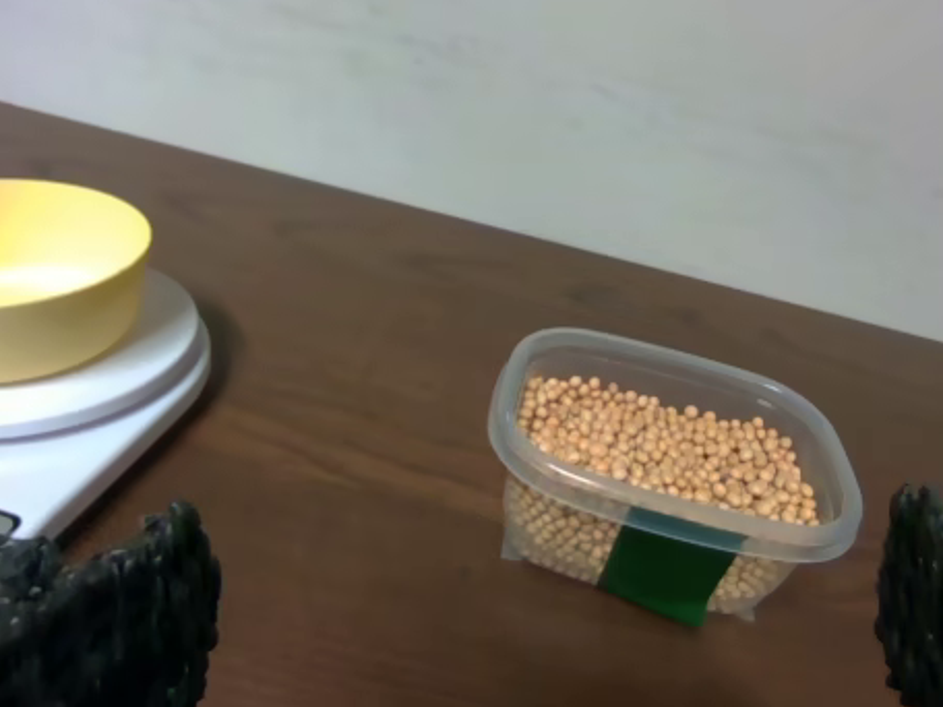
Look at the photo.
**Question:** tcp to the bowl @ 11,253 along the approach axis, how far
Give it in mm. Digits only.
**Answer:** 239

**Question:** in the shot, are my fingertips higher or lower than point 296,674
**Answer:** higher

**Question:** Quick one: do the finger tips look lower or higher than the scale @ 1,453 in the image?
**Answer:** lower

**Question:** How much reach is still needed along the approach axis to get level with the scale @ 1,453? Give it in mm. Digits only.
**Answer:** 151

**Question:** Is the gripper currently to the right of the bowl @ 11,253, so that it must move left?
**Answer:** yes

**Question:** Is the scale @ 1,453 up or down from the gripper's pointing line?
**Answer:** down

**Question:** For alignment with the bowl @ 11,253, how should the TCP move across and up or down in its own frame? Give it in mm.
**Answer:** left by 259; down by 29

